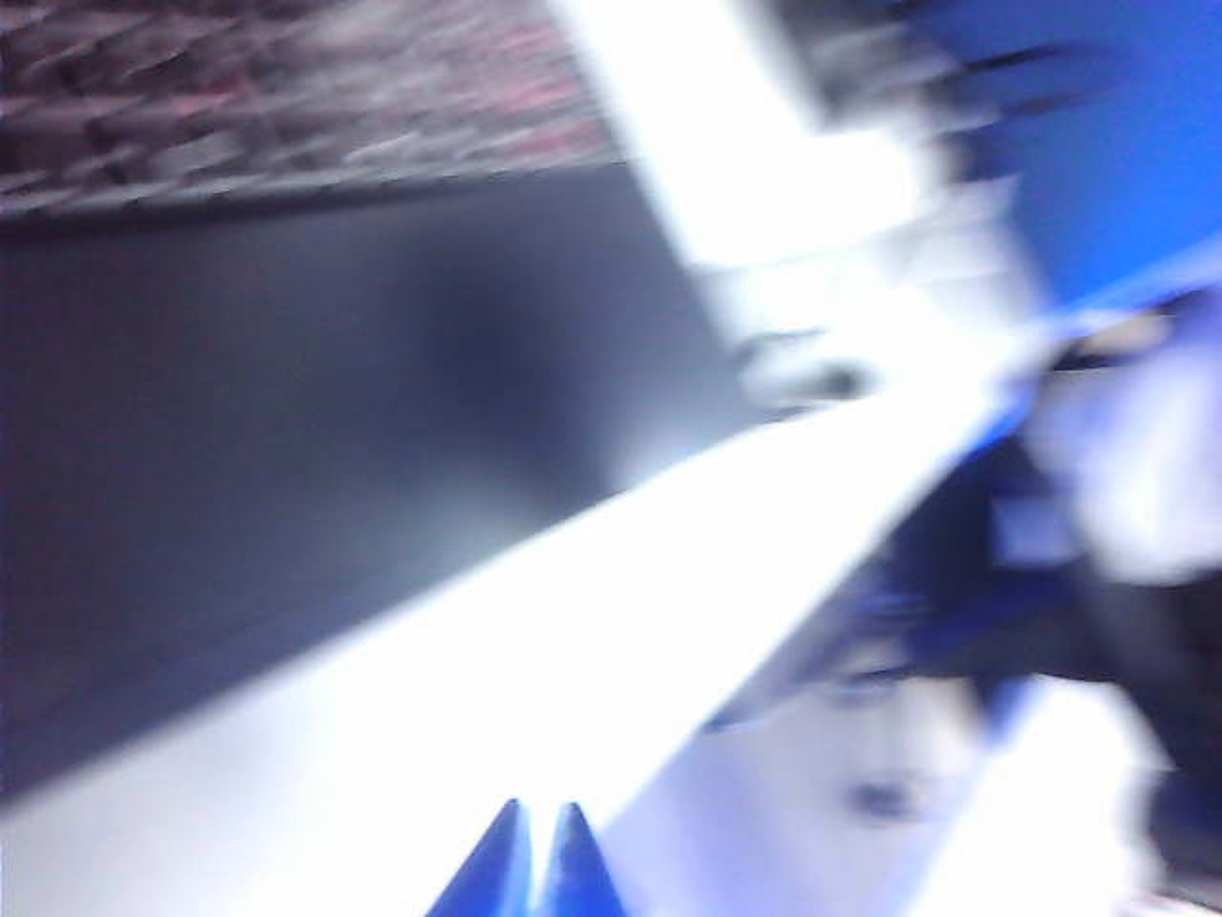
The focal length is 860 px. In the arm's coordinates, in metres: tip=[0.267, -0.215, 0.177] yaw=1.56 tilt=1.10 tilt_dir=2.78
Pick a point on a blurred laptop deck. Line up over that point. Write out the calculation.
Blurred laptop deck: at (289, 421)
Where the gripper would land: (300, 849)
Gap right in the picture: about -0.023 m
Gap up in the picture: about 0.074 m
Picture right, in the arm's axes = (cos(yaw), sin(yaw)) = (cos(1.56), sin(1.56)) = (0.011, 1.000)
Picture up, in the arm's axes = (-sin(yaw), cos(yaw)) = (-1.000, 0.011)
Move = gap right * picture right + gap up * picture up = -0.023 * (0.011, 1.000) + 0.074 * (-1.000, 0.011) = (-0.074, -0.022) m
New position = tip + move = (0.267, -0.215) + (-0.074, -0.022) = (0.193, -0.237) m
Distance to move = sqrt((-0.074)^2 + (-0.022)^2) = 0.077 m
Already lined up (within 0.02 m)? 0.077 >= 0.02, so no
